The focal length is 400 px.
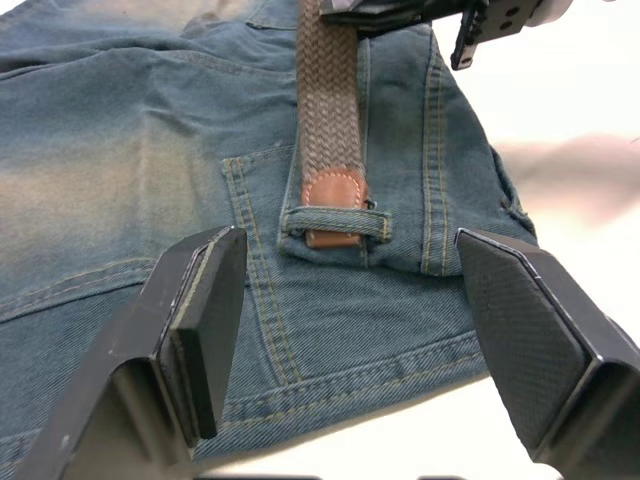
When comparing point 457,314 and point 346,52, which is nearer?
point 457,314

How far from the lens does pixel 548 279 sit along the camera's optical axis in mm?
66

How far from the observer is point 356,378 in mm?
158

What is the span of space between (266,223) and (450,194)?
0.317 ft

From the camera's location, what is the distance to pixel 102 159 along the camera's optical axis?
0.773 feet

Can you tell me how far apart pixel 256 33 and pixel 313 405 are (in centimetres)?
31.1

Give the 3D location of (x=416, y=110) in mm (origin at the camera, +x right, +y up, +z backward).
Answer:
(63, 82, -249)

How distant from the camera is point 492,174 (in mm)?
207

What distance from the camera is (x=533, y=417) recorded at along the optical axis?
2.57 inches

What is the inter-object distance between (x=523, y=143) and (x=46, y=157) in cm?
30.4

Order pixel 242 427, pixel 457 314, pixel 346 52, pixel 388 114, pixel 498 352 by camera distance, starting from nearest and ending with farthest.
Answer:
pixel 498 352
pixel 242 427
pixel 457 314
pixel 346 52
pixel 388 114

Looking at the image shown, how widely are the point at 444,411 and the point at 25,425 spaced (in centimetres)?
15.7

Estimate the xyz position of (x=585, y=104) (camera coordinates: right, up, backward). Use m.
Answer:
(0.203, 0.102, -0.294)

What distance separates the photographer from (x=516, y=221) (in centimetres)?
18.3

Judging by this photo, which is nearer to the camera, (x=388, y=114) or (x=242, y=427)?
(x=242, y=427)

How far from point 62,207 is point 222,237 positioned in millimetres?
180

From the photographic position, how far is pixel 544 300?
2.47 inches

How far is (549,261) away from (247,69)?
0.899 ft

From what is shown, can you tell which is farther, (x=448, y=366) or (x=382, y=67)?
(x=382, y=67)

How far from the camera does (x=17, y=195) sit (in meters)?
0.218

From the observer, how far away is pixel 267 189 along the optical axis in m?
0.219

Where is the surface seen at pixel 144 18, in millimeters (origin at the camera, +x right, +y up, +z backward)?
(-160, 204, -360)

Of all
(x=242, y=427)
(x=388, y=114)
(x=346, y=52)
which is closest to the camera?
(x=242, y=427)
